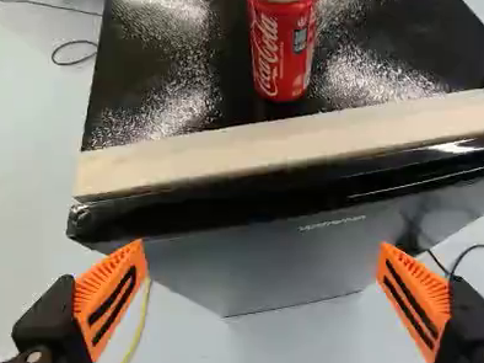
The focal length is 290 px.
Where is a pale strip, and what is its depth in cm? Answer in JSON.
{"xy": [299, 142], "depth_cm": 28.0}
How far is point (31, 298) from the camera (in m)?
0.990
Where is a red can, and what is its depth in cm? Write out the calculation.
Position in the image: (283, 31)
Edge pixels: (249, 31), (316, 31)
Size in pixels = 316 − 249 = 67 px
True size ≈ 5.6 cm
Depth = focal length × true size / size in pixels = 290 × 5.6 / 67 = 24.2 cm
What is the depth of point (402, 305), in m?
0.150
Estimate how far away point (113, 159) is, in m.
0.281
